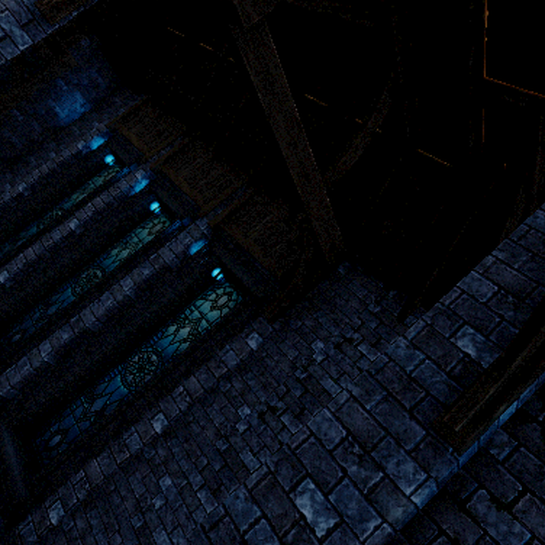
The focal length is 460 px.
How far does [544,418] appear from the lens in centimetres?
291

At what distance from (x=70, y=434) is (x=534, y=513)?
7.89 meters

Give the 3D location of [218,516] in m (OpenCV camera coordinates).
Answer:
(-0.34, 1.60, 3.01)

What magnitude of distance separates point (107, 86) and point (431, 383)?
1449cm

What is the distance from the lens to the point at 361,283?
7613 millimetres

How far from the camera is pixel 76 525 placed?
6909mm

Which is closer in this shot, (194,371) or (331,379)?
(331,379)

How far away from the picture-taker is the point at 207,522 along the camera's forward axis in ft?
9.87

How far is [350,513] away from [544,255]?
2237 mm

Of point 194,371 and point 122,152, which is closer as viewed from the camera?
point 194,371

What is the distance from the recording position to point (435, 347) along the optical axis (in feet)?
10.3

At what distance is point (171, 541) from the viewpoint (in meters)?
6.28

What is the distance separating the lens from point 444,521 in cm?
279

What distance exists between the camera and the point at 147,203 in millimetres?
11193

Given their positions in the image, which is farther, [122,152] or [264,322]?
[122,152]

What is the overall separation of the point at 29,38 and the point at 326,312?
5595 mm

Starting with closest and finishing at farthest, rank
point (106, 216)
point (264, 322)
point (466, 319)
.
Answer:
point (466, 319), point (264, 322), point (106, 216)

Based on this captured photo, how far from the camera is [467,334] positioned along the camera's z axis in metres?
3.12

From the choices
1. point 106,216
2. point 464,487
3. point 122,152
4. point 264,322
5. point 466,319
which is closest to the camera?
point 464,487

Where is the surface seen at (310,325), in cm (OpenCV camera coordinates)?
(65, 87, 749)

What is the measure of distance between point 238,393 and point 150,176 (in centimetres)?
656

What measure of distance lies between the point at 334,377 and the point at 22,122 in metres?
12.1

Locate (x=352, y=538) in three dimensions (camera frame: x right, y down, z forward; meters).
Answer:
(0.48, 1.57, 2.66)
